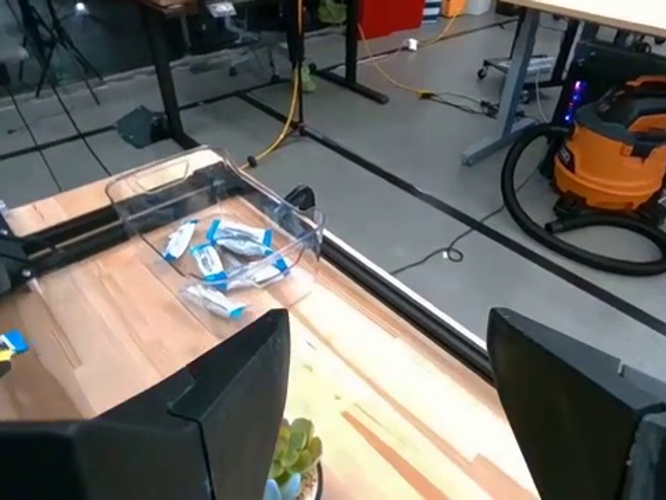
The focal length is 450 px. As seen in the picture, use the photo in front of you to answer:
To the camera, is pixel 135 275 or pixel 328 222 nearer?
pixel 135 275

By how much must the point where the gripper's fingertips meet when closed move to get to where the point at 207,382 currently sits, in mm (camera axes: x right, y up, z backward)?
(-34, -1, 40)

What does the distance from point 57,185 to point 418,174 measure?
6.348ft

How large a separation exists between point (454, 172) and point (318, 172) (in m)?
0.768

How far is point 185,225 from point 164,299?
128 millimetres

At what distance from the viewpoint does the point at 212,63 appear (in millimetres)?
3637

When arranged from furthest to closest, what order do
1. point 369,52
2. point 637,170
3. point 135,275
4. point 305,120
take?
point 369,52, point 305,120, point 637,170, point 135,275

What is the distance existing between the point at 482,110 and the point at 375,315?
10.052 feet

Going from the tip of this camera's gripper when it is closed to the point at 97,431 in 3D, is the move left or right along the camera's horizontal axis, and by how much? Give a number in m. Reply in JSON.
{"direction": "left", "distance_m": 0.035}

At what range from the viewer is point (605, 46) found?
238.0 cm

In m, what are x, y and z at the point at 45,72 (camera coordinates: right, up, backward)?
(-2.052, 1.263, -3.274)

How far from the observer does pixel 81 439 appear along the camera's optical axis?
3.7cm

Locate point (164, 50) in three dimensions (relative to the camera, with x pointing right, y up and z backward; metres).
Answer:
(-0.892, 1.057, -2.414)

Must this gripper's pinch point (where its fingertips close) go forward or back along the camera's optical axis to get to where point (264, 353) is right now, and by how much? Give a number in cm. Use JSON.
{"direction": "back", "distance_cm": 2.7}

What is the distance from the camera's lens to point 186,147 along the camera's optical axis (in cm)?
272.1

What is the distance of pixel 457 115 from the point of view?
10.261 feet

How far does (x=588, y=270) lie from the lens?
6.263 feet

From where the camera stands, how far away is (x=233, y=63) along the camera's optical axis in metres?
3.652

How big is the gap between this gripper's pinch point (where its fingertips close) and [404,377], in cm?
39.5

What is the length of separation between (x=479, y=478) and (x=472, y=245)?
172.3 cm

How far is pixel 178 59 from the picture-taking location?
11.648 feet

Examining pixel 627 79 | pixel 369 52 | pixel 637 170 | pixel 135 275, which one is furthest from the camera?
pixel 369 52

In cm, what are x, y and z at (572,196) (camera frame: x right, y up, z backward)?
(120.0, 26.8, -219.5)

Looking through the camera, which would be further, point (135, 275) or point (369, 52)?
point (369, 52)

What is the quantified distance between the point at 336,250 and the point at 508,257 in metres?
1.559

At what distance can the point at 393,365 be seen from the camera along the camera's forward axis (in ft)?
1.613
